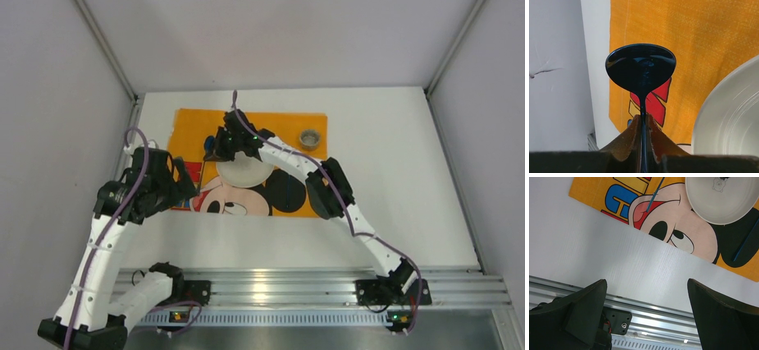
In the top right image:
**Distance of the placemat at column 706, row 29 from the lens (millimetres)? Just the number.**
130

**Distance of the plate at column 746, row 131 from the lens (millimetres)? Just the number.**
117

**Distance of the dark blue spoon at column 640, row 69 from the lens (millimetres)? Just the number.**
123

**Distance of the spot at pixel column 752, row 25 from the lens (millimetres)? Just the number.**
104

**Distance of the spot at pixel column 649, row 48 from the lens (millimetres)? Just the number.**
118

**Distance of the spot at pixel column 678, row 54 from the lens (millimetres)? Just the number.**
160

